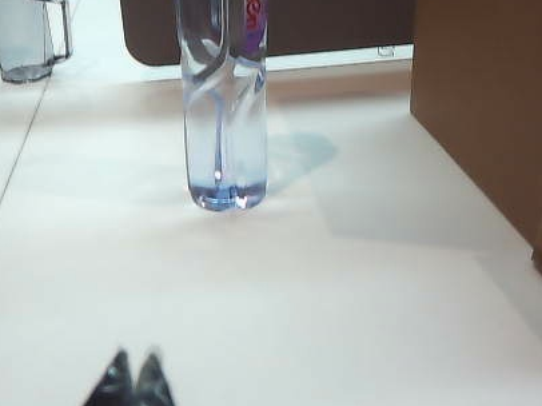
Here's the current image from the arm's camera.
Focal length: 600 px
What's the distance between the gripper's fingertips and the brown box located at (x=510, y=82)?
382 mm
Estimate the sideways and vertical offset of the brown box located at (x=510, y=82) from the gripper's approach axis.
right: 214 mm; down: 85 mm
